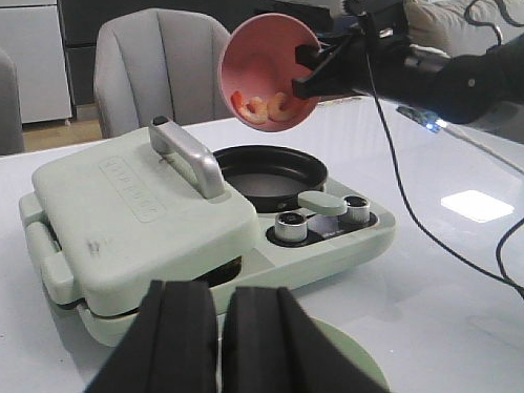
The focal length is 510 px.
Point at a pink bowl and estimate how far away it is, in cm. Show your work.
Pixel: (258, 67)
Endpoints: (268, 14), (268, 130)
Apparent span = 130 - 14 = 116 px
Physical span: about 12.9 cm
Depth = focal length * physical span / apparent span = 510 * 12.9 / 116 = 56.7 cm
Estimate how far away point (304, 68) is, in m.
0.59
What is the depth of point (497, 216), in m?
0.70
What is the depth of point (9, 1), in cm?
292.7
